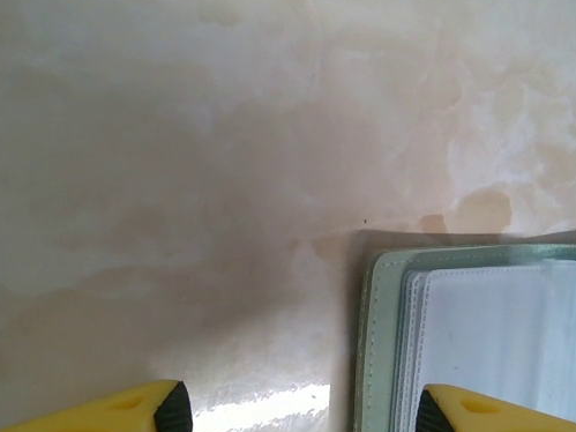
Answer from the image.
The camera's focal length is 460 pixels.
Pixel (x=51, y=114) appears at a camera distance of 88 millimeters.
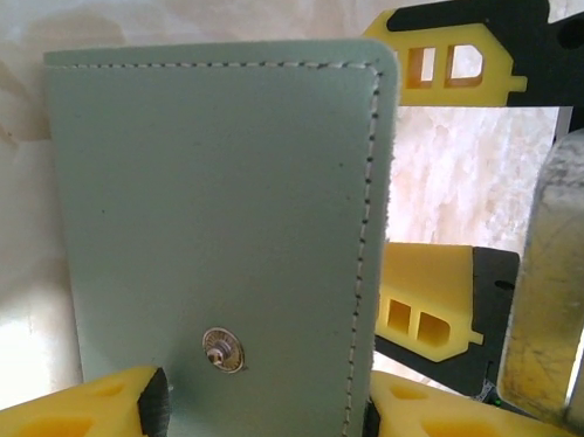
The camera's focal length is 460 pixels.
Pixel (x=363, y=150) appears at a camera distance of 63 millimeters.
